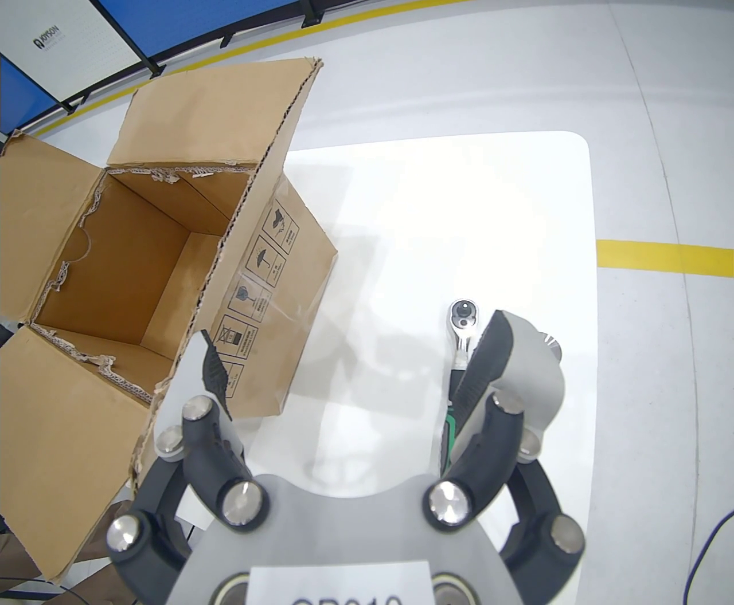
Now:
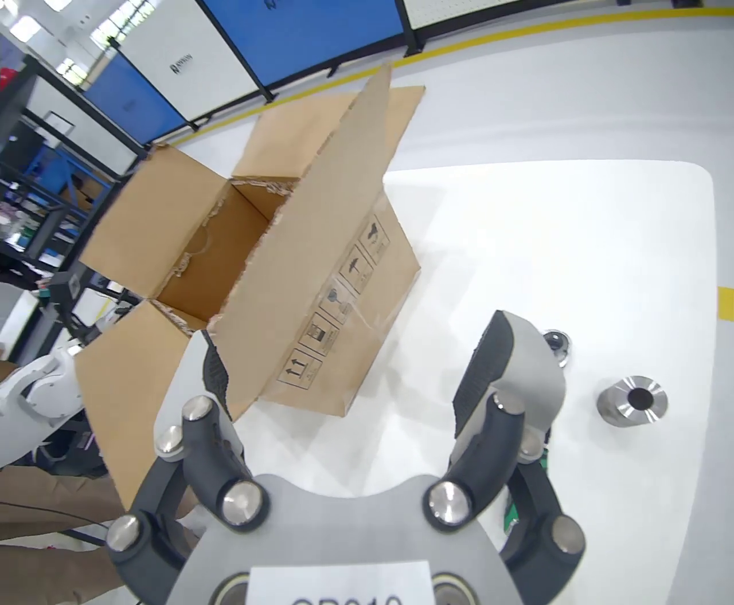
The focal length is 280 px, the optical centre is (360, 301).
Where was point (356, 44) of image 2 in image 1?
[252, 11]
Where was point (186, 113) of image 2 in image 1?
[56, 93]
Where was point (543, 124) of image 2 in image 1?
[445, 99]
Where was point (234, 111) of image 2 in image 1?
[115, 87]
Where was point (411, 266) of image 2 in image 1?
[327, 251]
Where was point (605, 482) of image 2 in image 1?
hidden
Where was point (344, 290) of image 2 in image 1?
[255, 286]
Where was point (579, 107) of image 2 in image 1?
[476, 83]
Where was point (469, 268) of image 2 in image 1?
[386, 247]
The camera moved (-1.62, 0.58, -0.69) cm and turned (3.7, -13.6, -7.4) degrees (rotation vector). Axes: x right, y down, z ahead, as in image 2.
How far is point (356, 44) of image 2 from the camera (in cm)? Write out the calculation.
Same point in image 1: (252, 11)
Lens distortion: too large to triangulate
Depth by eye ≈ 200.5 cm
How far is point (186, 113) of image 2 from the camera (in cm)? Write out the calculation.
Same point in image 1: (56, 93)
Lens distortion: too large to triangulate
Depth by eye ≈ 314.9 cm
